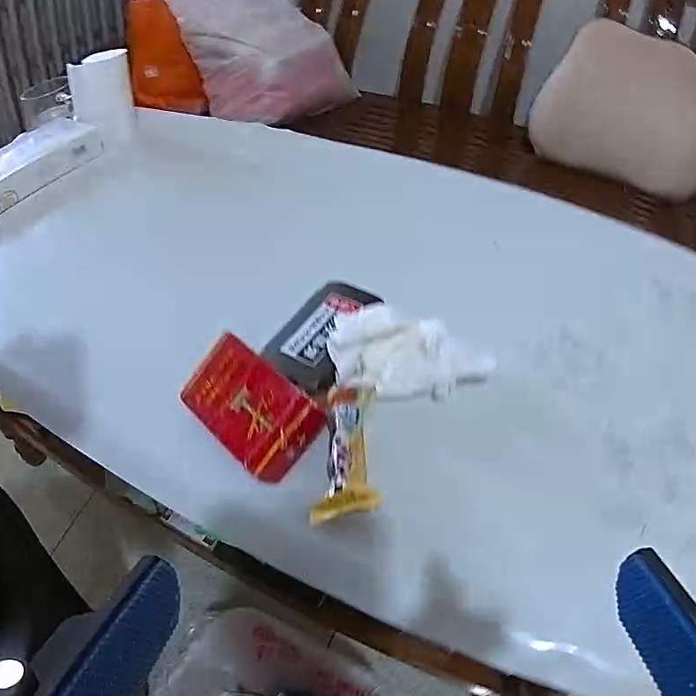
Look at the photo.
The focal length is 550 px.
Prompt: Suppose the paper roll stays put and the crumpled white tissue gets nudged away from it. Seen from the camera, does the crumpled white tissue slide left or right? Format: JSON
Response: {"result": "right"}

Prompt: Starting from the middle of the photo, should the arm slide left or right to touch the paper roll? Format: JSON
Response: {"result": "left"}

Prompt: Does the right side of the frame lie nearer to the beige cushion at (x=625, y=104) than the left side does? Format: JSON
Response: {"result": "yes"}

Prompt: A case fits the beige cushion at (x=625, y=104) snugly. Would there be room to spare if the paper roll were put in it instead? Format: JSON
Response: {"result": "yes"}

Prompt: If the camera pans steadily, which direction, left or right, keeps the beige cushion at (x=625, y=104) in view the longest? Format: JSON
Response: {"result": "right"}

